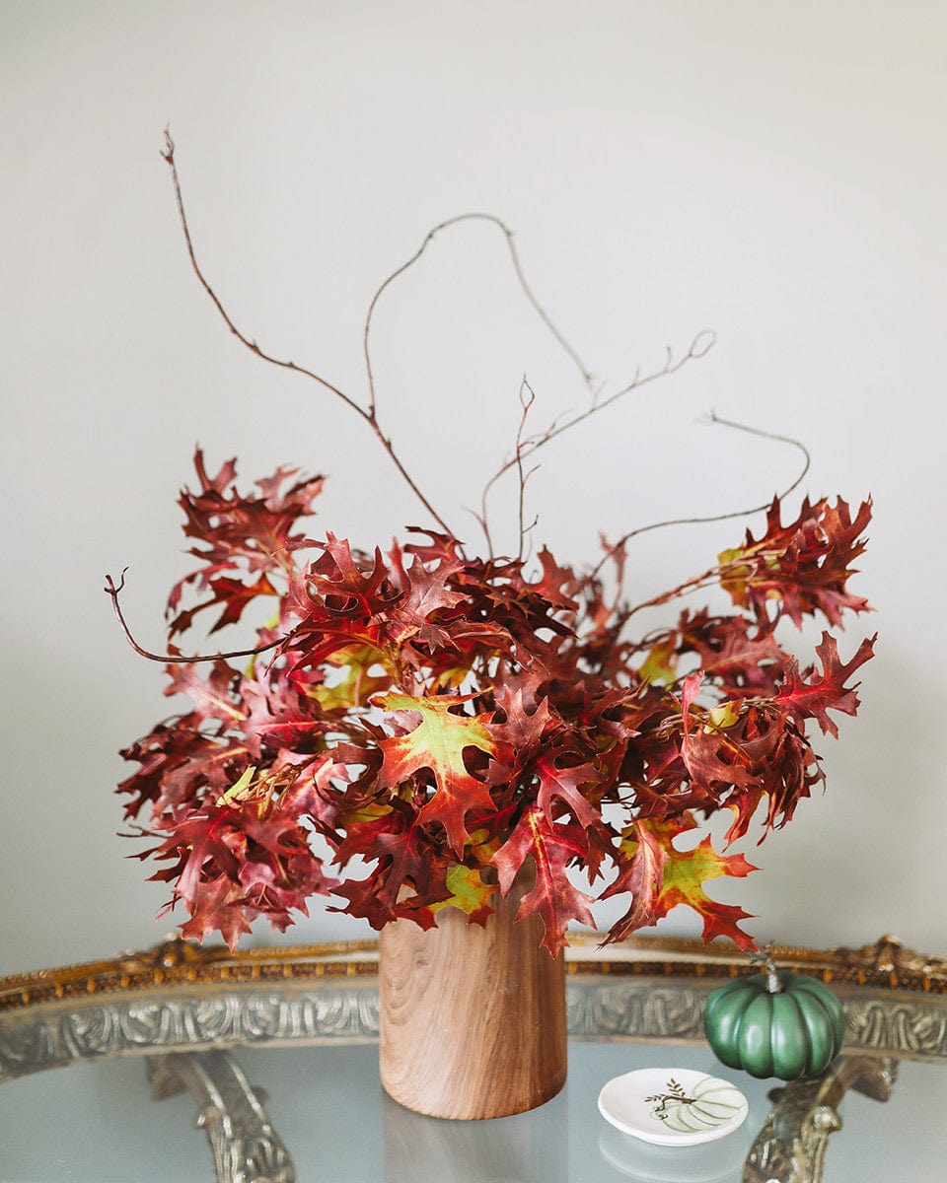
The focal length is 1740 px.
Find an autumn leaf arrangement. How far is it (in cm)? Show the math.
Location: (479, 714)
Endpoints: (124, 755), (852, 696)
Apparent span = sqrt((852 - 124)^2 + (755 - 696)^2) = 730 px
Physical span ≈ 50.0 cm
Depth = focal length * physical span / apparent span = 1740 * 50.0 / 730 = 119.2 cm
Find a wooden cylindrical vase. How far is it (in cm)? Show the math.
Location: (472, 1013)
Endpoints: (462, 912), (475, 1116)
Apparent span = sqrt((475 - 462)^2 + (1116 - 912)^2) = 204 px
Physical span ≈ 14.7 cm
Depth = focal length * physical span / apparent span = 1740 * 14.7 / 204 = 125.4 cm
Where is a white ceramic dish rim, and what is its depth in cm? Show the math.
Location: (658, 1082)
Endpoints: (599, 1094), (745, 1119)
Apparent span = sqrt((745 - 599)^2 + (1119 - 1094)^2) = 148 px
Physical span ≈ 11.2 cm
Depth = focal length * physical span / apparent span = 1740 * 11.2 / 148 = 131.7 cm
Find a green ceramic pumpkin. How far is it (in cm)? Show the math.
Location: (775, 1024)
Endpoints: (703, 1018), (844, 1030)
Apparent span = sqrt((844 - 703)^2 + (1030 - 1018)^2) = 142 px
Physical span ≈ 10.8 cm
Depth = focal length * physical span / apparent span = 1740 * 10.8 / 142 = 132.3 cm
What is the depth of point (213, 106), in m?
1.509
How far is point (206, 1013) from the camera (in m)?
1.440
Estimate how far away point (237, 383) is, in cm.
152.9
